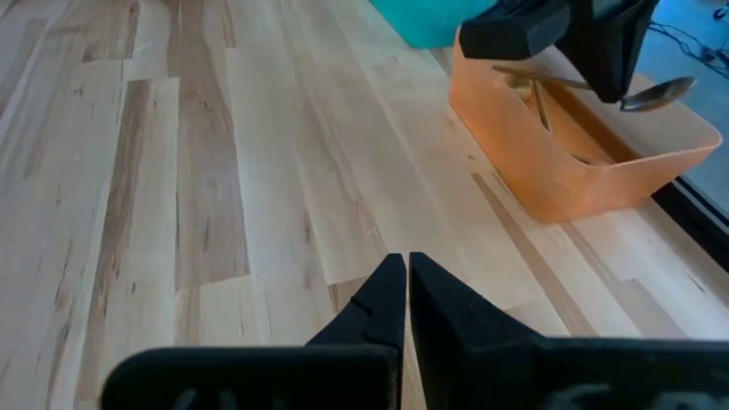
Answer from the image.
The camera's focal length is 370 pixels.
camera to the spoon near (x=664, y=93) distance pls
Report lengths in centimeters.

24.1 centimeters

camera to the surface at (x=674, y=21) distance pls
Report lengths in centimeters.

270.7 centimeters

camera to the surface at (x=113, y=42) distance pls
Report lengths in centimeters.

37.8 centimeters

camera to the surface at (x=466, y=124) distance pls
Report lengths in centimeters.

34.0 centimeters

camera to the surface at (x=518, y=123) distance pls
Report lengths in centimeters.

26.4 centimeters

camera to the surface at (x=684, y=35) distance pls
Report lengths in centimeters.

256.1 centimeters

